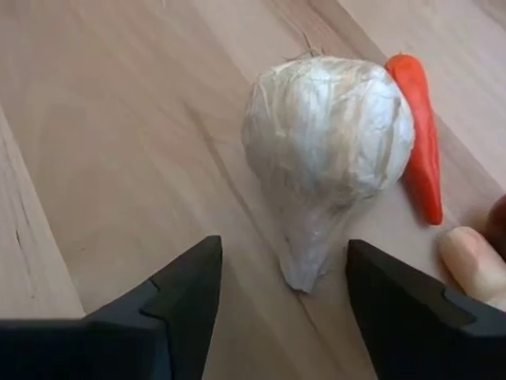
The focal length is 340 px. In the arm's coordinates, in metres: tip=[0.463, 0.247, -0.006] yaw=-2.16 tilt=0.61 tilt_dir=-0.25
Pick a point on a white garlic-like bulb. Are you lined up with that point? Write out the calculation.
White garlic-like bulb: at (328, 138)
Spot straight below the gripper: (289, 250)
Offset right in the image ≈ 0.014 m
Offset up in the image ≈ 0.021 m
Image right, in the arm's axes = (cos(yaw), sin(yaw)) = (cos(-2.16), sin(-2.16)) = (-0.556, -0.831)
Image up, in the arm's axes = (-sin(yaw), cos(yaw)) = (0.831, -0.556)
Move = offset right × image right + offset up × image up = 0.014 × (-0.556, -0.831) + 0.021 × (0.831, -0.556) = (0.010, -0.023) m
Target = tip + move = (0.463, 0.247) + (0.010, -0.023) = (0.473, 0.224) m
Distance to move = √(0.010² + (-0.023)²) = 0.025 m
Lined up (within 0.02 m)? 0.025 ≥ 0.02, so no
